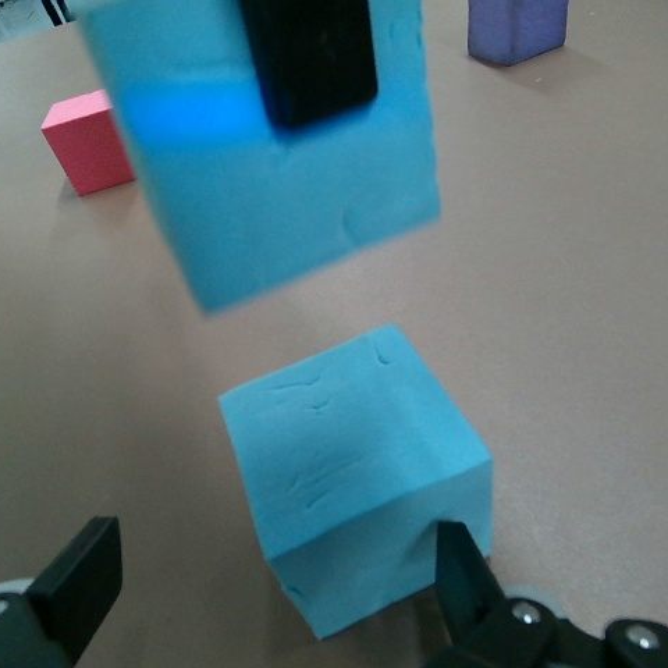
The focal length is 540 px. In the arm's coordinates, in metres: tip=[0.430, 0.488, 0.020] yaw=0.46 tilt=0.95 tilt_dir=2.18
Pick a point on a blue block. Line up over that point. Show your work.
Blue block: pixel (358, 452)
Where the gripper would land: (283, 532)
Gap right in the picture ≈ 0.028 m
Gap up in the picture ≈ 0.004 m
Picture right, in the arm's axes = (cos(yaw), sin(yaw)) = (cos(0.46), sin(0.46)) = (0.896, 0.444)
Picture up, in the arm's axes = (-sin(yaw), cos(yaw)) = (-0.444, 0.896)
Move = gap right × picture right + gap up × picture up = 0.028 × (0.896, 0.444) + 0.004 × (-0.444, 0.896) = (0.023, 0.016) m
Goal = tip + move = (0.430, 0.488) + (0.023, 0.016) = (0.453, 0.504) m
Distance to move = √(0.023² + 0.016²) = 0.028 m
Lined up to begin with (within 0.02 m)? 0.028 ≥ 0.02, so no
